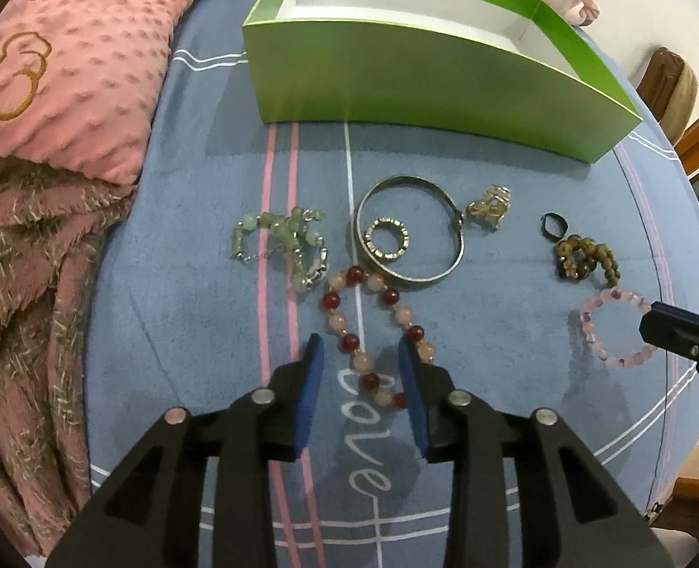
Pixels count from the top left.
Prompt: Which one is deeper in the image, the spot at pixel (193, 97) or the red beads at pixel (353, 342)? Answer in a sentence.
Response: Between the red beads at pixel (353, 342) and the spot at pixel (193, 97), the object deeper in the scene is the spot at pixel (193, 97).

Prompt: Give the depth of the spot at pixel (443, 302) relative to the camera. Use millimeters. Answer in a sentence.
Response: Measured from the camera, the spot at pixel (443, 302) is 140 millimeters away.

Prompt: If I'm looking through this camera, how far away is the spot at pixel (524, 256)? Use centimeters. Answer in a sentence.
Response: The distance between the lens and the spot at pixel (524, 256) is 15.0 centimeters.

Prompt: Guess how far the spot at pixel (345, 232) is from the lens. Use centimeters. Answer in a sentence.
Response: Measured from the camera, the spot at pixel (345, 232) is 14.4 centimeters away.

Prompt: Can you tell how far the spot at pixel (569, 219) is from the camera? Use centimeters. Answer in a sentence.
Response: The range from the camera to the spot at pixel (569, 219) is 16.1 centimeters.

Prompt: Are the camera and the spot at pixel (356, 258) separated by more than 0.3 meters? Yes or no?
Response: No

